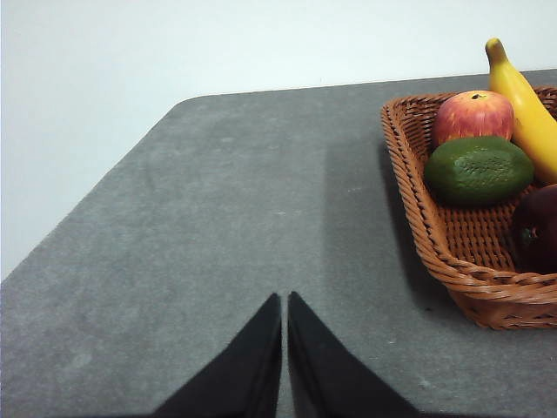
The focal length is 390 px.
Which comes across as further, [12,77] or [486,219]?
[12,77]

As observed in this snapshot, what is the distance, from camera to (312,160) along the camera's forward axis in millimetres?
510

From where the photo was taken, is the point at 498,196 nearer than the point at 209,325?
No

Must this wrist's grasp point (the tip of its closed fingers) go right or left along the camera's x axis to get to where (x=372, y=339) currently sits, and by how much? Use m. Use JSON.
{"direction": "right", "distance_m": 0.058}

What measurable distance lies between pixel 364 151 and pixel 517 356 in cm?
32.1

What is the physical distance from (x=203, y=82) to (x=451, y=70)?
1.531 ft

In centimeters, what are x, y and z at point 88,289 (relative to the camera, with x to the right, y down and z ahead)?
(-17.0, 7.0, 34.4)

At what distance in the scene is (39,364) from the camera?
0.281 meters

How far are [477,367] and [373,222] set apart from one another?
16.5 cm

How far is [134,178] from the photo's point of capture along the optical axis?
1.720 ft

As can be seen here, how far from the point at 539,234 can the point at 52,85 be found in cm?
84.3

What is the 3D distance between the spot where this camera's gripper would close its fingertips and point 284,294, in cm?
19.2

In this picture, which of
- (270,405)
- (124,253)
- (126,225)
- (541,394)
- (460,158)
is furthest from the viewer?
(126,225)

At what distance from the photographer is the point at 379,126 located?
57.7cm

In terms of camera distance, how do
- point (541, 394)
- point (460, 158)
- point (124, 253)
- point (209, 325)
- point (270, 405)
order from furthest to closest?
point (124, 253), point (460, 158), point (209, 325), point (541, 394), point (270, 405)

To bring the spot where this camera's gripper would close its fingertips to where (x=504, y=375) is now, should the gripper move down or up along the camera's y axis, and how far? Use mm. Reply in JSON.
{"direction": "down", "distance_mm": 68}

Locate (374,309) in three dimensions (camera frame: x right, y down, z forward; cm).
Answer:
(6.5, 7.3, 28.7)

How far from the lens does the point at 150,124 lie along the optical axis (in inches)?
32.10

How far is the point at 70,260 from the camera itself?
0.382 m

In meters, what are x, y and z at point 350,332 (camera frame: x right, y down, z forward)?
(0.045, 0.085, 0.272)

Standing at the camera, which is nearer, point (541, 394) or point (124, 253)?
point (541, 394)

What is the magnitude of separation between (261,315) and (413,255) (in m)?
0.254

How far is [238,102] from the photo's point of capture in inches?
30.17

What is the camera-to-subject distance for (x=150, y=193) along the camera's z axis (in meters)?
0.482

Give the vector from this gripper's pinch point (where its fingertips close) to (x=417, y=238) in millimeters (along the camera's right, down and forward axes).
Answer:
(85, -11, 135)

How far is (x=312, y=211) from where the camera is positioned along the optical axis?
40.9cm

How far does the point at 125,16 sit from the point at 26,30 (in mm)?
190
